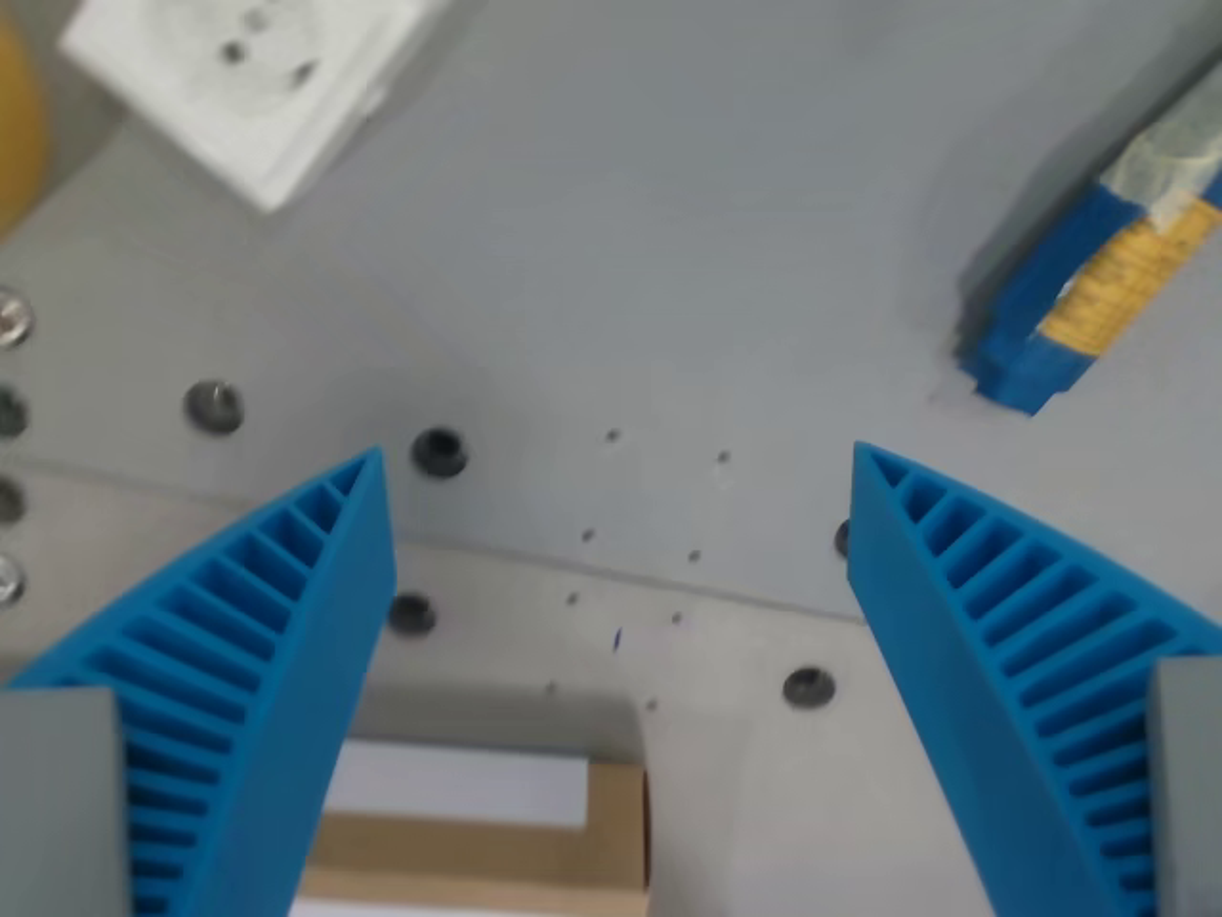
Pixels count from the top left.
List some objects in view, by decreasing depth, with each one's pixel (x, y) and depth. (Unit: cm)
- brown cardboard box: [596, 870]; 36.5 cm
- blue taped object: [1012, 365]; 32.0 cm
- yellow round object: [23, 125]; 31.2 cm
- white power socket: [266, 94]; 27.8 cm

